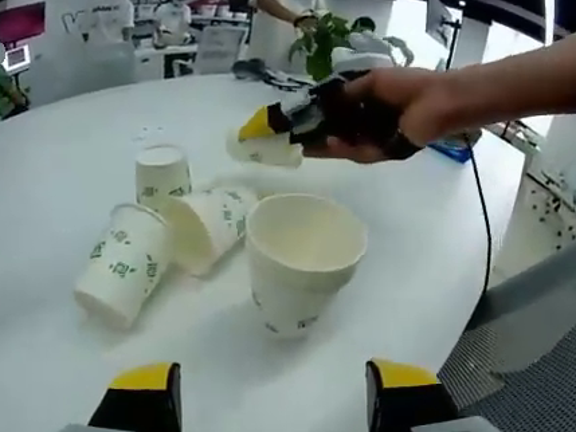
[request] is pixel (239,172) behind pixel (96,86) depth-wise
Reply YES or NO.
[reply] NO.
[request] Camera-to-pixel (465,279) range? Answer in a sentence.
[reply] The estimated depth of pixel (465,279) from the camera is 30.6 centimetres.
[request] Which is the more faraway one, pixel (96,163) or pixel (219,7)? Answer in a sentence.
[reply] Checking pixel (96,163) against pixel (219,7), the farther from the camera turns out to be pixel (219,7).
[request] What is the depth value of pixel (257,365)? Answer in a sentence.
[reply] Pixel (257,365) has a depth from the camera of 19.1 centimetres.
